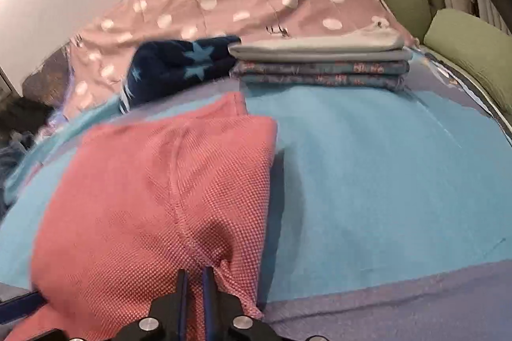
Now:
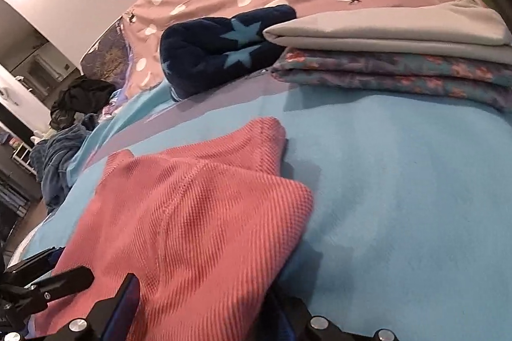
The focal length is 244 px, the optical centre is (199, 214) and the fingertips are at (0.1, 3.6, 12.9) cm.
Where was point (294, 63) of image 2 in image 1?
[247, 69]
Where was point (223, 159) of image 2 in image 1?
[206, 118]
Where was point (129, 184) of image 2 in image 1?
[124, 140]
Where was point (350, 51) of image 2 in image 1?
[284, 62]
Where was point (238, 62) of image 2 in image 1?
[194, 75]
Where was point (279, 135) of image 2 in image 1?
[245, 102]
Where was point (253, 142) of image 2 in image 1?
[229, 104]
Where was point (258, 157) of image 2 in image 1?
[235, 112]
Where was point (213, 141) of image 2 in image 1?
[194, 111]
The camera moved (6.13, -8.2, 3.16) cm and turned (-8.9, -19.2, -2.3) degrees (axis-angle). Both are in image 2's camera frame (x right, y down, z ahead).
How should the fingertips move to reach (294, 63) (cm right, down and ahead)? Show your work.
Match in image 1: (247, 69)
Lens distortion: too large to triangulate
Depth ≈ 14.9 cm
Right of the camera ≈ 7.3 cm
Down from the camera ≈ -11.5 cm
Offset = (right, down, depth) − fingertips = (7.3, -11.5, 14.9) − (0.1, 3.6, 12.9) = (7.2, -15.1, 2.0) cm
Would closing now pinch that exact spot? no
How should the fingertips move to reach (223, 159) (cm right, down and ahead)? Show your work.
Match in image 1: (206, 118)
Lens distortion: too large to triangulate
Depth ≈ 15.0 cm
Right of the camera ≈ 1.6 cm
Down from the camera ≈ -3.5 cm
Offset = (right, down, depth) − fingertips = (1.6, -3.5, 15.0) − (0.1, 3.6, 12.9) = (1.5, -7.1, 2.1) cm
Would closing now pinch that exact spot? no
